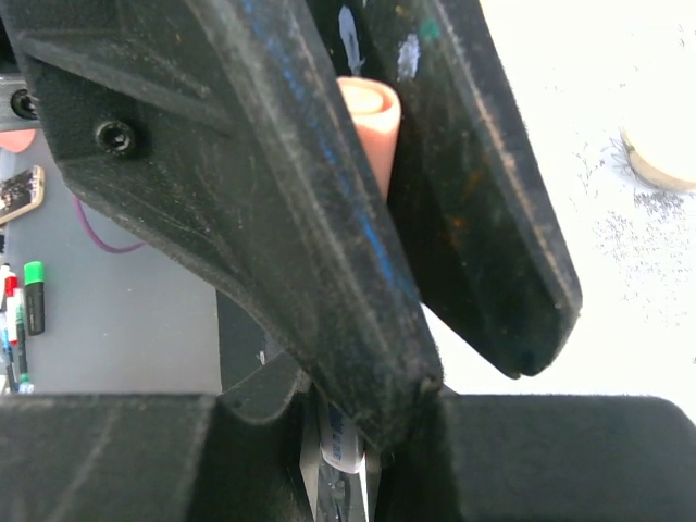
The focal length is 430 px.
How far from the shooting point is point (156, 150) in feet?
0.25

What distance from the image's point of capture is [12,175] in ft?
2.31

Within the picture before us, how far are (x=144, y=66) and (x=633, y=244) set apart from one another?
1.401ft

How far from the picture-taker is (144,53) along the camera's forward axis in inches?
2.52

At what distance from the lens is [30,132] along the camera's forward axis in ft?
2.31

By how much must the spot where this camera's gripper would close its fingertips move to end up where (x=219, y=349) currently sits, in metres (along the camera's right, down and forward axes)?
(-0.147, 0.077, 0.341)

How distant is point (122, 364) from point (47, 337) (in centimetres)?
14.6

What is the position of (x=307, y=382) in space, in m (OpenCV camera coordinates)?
(-0.009, 0.024, 0.088)

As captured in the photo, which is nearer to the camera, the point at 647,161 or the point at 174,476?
the point at 174,476

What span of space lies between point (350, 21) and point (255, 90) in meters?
0.03

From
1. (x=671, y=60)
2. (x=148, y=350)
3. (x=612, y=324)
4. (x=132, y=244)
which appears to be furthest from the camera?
(x=132, y=244)

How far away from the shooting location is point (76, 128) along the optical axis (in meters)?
0.08

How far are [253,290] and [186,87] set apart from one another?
3.0 cm

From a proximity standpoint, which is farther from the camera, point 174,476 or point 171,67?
point 171,67

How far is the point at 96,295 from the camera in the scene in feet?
1.88

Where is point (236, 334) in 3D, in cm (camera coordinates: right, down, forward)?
(-12.8, 7.8, 48.8)

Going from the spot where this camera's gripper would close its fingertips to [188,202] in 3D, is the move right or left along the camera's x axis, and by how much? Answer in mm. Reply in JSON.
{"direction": "left", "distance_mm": 26}

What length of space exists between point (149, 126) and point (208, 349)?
455 mm

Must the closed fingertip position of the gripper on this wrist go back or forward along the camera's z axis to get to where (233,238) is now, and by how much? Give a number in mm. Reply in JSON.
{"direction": "back", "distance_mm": 85}

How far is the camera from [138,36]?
0.213 ft

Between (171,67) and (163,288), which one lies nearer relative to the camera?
(171,67)

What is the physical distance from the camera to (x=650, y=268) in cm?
37.0

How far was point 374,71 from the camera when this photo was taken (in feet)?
0.21

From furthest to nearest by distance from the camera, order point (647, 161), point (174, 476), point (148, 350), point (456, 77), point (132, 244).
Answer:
point (132, 244) > point (148, 350) > point (647, 161) > point (456, 77) > point (174, 476)

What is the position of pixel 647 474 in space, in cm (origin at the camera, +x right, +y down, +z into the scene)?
(2.2, 1.5, 3.1)

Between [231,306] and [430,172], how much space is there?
467mm

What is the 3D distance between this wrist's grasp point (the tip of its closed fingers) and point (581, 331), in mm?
309
